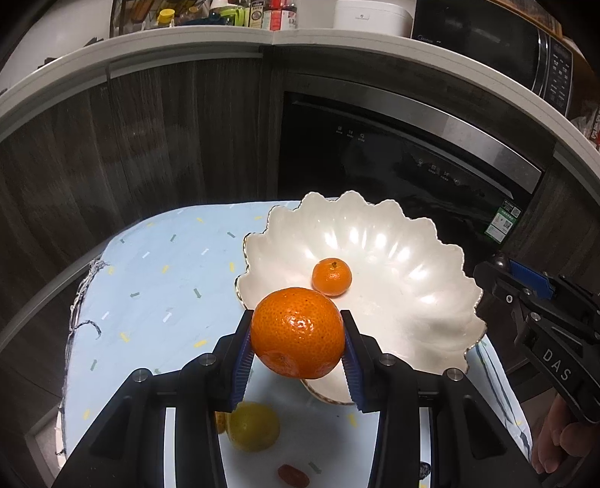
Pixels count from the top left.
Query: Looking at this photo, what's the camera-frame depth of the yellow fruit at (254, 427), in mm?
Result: 132 mm.
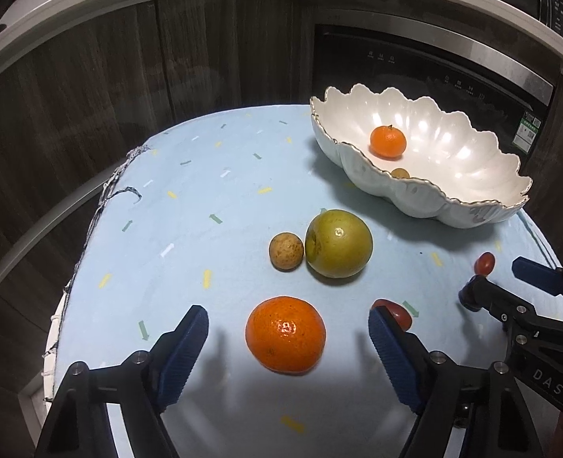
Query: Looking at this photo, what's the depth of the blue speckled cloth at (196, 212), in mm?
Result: 220 mm.
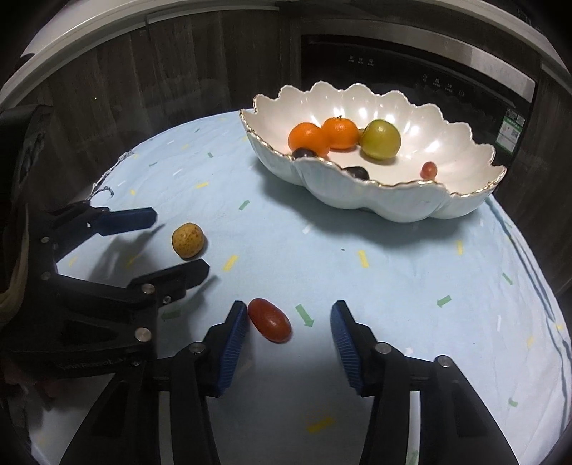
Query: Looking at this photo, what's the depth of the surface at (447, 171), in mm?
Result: 201 mm.
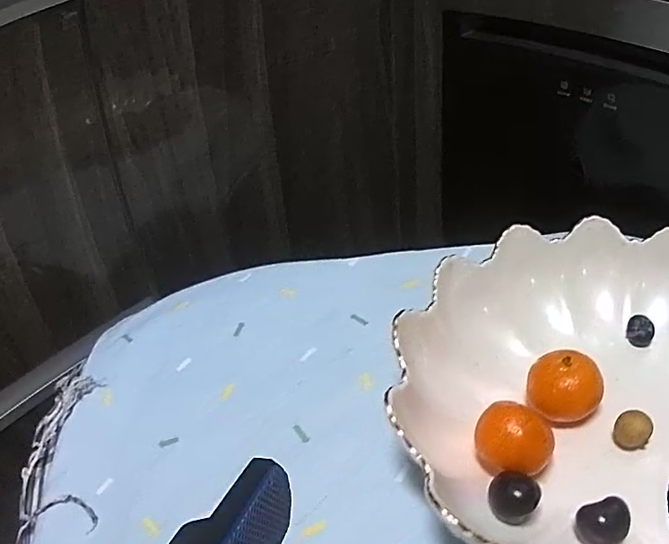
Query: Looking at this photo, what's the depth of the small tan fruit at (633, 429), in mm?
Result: 265 mm.
